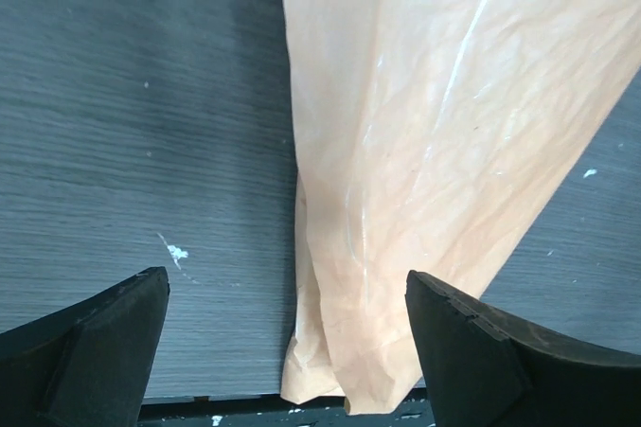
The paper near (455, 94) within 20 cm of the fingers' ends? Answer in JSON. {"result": true}
